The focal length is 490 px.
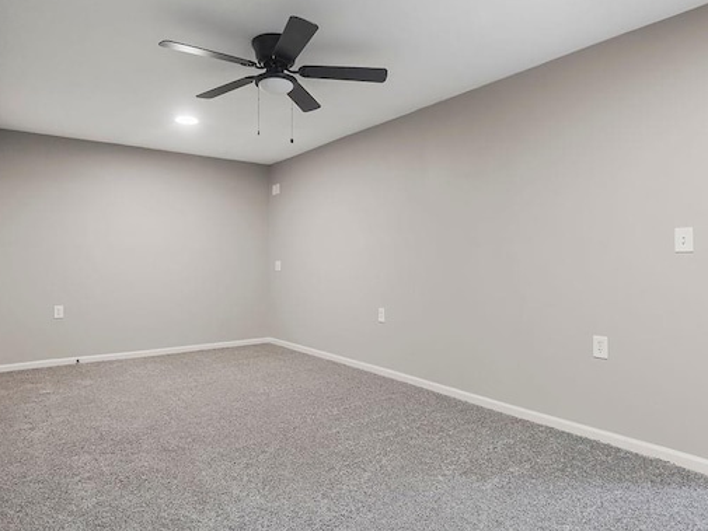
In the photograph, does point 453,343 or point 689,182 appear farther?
point 453,343

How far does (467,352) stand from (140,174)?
375 centimetres

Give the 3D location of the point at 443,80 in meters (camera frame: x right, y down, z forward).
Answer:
(0.60, -1.24, 3.31)

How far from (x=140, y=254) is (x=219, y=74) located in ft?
8.67

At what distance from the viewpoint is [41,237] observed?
4.56 m

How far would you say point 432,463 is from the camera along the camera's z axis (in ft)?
8.05

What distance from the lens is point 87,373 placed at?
4.32 meters

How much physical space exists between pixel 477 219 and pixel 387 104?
1139mm

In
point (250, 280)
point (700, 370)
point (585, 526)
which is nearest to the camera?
point (585, 526)

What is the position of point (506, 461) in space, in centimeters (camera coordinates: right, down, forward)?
(75, 97, 248)

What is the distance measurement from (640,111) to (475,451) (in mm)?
1966

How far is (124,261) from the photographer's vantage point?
501 centimetres

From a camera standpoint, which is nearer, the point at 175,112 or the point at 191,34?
the point at 191,34

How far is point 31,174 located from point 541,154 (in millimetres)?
4400

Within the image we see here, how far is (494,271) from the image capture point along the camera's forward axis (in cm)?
338

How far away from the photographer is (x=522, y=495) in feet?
6.98

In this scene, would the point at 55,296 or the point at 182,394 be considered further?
the point at 55,296

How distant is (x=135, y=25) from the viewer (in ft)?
8.11

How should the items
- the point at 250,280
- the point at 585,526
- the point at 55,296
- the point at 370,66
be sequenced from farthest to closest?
the point at 250,280, the point at 55,296, the point at 370,66, the point at 585,526

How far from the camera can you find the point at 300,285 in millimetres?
5418

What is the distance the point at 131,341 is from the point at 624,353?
14.6 feet

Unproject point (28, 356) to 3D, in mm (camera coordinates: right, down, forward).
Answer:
(-3016, 843, 4502)

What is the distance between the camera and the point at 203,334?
5.51 m
